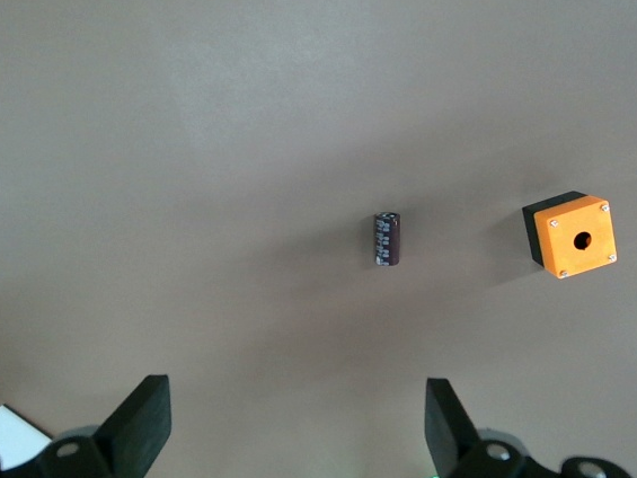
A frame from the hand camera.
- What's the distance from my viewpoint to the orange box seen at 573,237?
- ~487 millimetres.
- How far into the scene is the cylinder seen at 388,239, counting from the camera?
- ~524 millimetres.
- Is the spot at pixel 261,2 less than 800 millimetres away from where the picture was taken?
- Yes.
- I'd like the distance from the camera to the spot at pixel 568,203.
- ~503 millimetres.
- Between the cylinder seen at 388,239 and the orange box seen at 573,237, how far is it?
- ~210 millimetres.
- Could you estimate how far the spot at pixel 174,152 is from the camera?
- ~520 millimetres.
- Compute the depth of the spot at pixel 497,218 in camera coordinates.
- ~547 millimetres.
